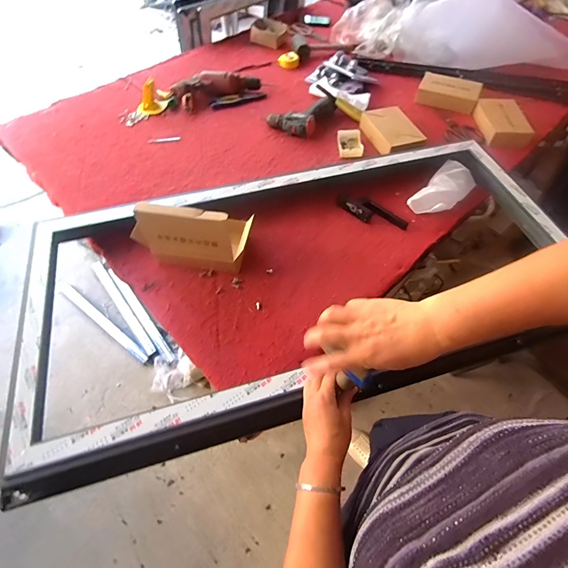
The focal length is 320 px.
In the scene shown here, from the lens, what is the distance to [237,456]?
1.24 metres

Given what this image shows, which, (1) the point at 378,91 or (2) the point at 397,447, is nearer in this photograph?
(2) the point at 397,447

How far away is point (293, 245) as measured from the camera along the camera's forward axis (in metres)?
0.76

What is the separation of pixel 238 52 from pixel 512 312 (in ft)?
4.75

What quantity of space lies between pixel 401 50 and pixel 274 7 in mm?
679

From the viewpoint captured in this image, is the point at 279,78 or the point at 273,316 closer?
the point at 273,316

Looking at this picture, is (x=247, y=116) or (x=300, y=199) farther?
(x=247, y=116)

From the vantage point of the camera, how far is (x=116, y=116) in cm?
106.7

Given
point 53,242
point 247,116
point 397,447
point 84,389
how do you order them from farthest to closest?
point 84,389, point 247,116, point 53,242, point 397,447

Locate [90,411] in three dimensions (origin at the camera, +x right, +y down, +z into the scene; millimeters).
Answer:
(-788, 521, 1315)

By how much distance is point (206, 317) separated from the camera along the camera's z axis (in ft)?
2.18

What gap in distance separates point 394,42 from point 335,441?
145.5cm

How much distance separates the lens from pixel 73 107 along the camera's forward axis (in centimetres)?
111.1

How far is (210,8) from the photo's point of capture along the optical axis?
132.3 cm

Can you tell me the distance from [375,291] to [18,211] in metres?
2.29

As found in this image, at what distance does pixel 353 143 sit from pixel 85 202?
2.523ft

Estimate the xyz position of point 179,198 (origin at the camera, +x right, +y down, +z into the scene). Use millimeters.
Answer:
(-245, -201, 778)

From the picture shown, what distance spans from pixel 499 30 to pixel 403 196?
3.191 ft

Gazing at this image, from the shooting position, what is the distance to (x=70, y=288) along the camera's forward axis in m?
1.64

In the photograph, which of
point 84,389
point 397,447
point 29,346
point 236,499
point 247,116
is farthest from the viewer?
point 84,389

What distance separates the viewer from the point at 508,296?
290 millimetres

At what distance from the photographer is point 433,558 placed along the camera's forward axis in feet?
0.64

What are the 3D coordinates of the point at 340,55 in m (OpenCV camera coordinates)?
(0.201, -0.803, 1.169)
